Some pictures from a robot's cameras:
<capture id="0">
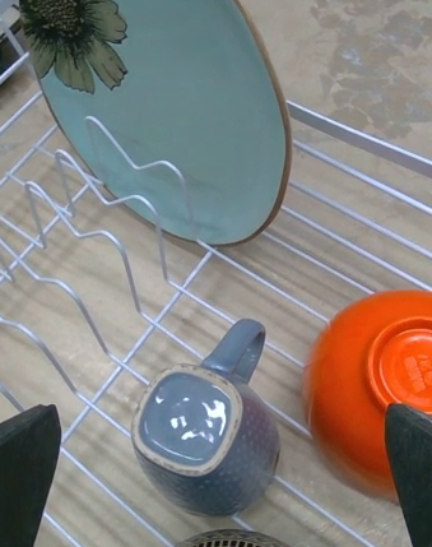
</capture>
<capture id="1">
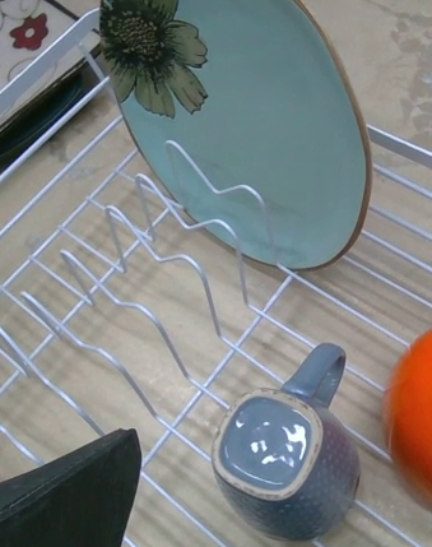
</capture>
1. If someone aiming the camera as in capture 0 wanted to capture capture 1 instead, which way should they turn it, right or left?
left
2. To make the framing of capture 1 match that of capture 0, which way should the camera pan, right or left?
right
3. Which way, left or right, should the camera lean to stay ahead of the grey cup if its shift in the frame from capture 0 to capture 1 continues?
right
